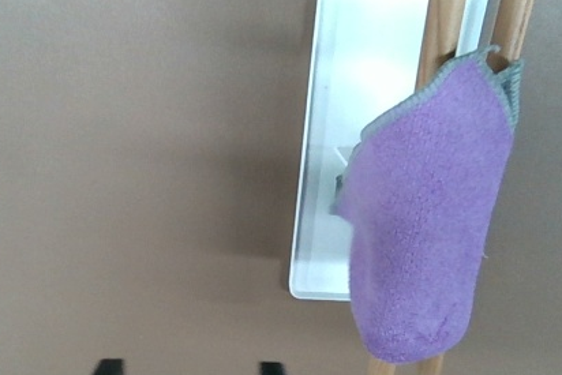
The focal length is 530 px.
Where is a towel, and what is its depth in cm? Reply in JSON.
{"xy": [418, 194], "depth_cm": 24.8}
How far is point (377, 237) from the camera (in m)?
0.27
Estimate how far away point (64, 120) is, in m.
0.37
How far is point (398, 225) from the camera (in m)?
0.26
